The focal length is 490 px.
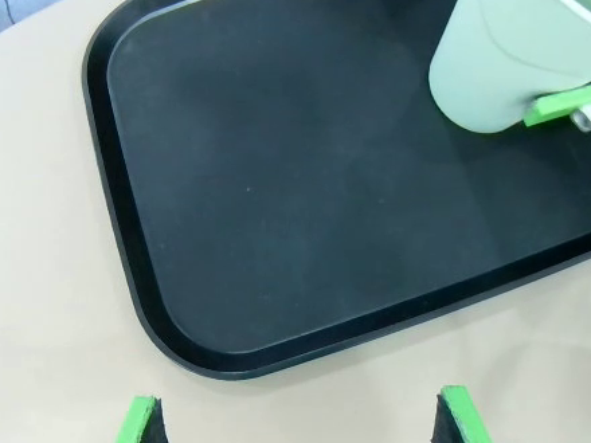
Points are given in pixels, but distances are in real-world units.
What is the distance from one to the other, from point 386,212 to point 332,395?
111 millimetres

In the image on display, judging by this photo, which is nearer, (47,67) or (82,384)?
(82,384)

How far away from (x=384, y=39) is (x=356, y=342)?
193mm

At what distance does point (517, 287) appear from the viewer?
0.261 meters

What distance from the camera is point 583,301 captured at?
270 millimetres

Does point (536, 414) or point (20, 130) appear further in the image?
point (20, 130)

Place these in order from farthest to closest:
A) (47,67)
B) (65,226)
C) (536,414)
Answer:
(47,67) → (65,226) → (536,414)

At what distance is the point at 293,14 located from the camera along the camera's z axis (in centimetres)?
30.7

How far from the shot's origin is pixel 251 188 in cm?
28.6

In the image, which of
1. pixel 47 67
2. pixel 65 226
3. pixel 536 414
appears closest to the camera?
pixel 536 414

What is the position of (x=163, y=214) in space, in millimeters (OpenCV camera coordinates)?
(-79, -5, 285)

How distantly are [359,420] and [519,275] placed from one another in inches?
4.99

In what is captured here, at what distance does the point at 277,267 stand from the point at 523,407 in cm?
17.4

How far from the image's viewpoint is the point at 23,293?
0.284 meters

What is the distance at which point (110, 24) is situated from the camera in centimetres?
30.2

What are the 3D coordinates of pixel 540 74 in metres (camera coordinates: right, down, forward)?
(0.104, -0.065, 0.184)

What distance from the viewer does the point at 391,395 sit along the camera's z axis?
0.871ft

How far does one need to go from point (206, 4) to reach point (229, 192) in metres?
0.138

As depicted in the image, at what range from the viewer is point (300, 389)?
268mm

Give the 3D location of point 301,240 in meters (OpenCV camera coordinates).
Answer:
(0.003, 0.011, 0.279)

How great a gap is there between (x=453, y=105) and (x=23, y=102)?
0.956 feet

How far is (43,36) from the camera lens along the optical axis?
1.044 feet
